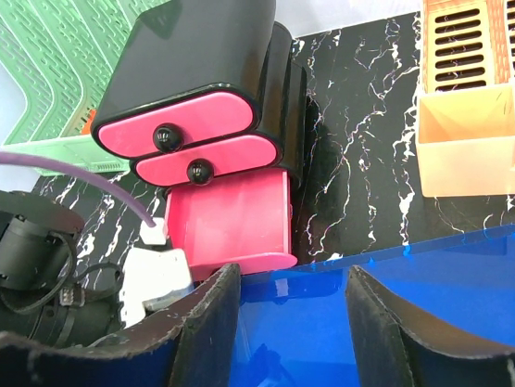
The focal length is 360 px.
> Camera view: the blue book at column 457, row 307 left or right of the gripper?
right
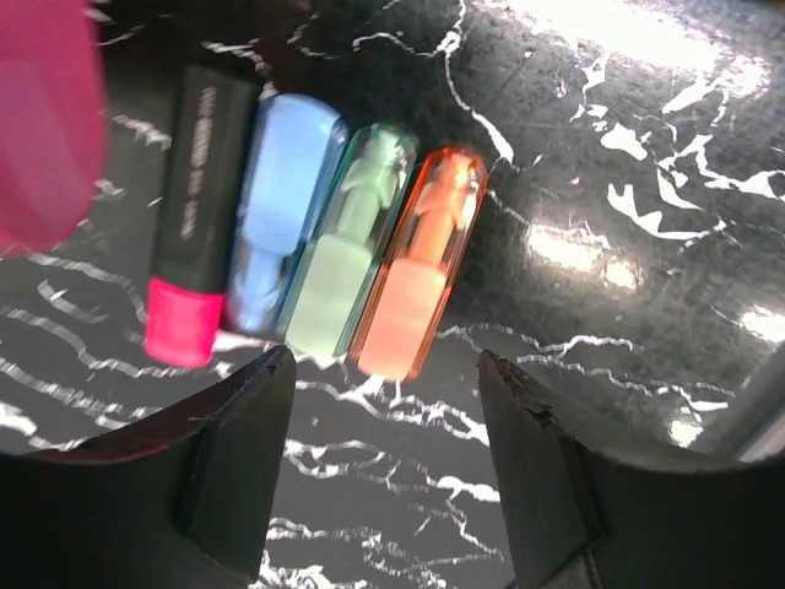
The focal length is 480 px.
> Camera view: the orange highlighter at column 423, row 264 left or right of the gripper?
right
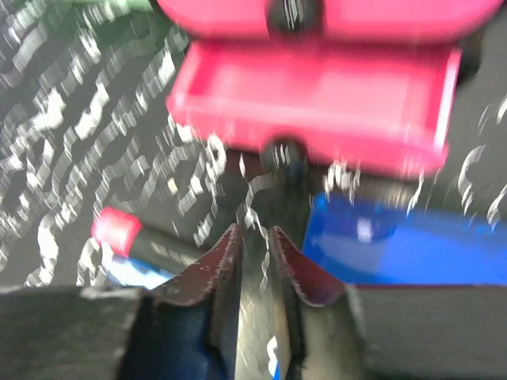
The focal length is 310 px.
> Camera view: the open pink drawer at column 317, row 103 left or right of the gripper?
right
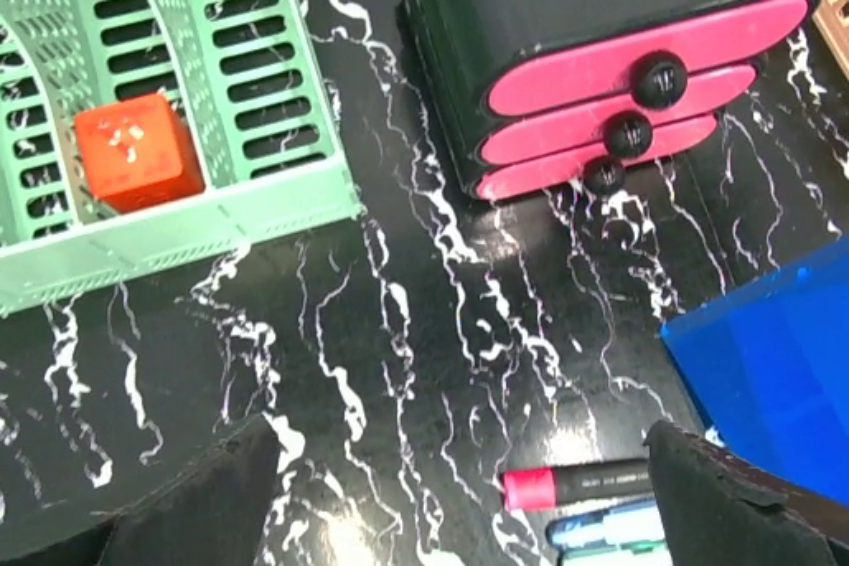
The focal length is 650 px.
> Camera view: the orange cube at column 137, row 152 left or right of the gripper?
left
